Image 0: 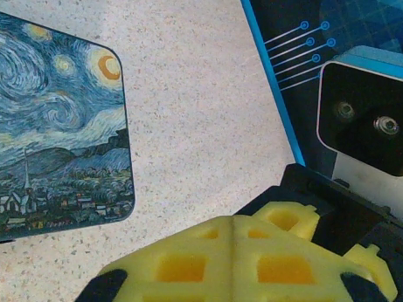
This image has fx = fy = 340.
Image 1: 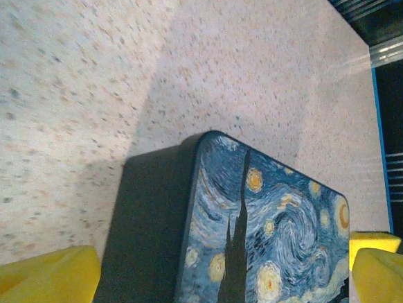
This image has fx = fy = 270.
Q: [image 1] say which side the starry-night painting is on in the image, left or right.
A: right
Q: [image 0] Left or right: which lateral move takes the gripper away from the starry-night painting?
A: right
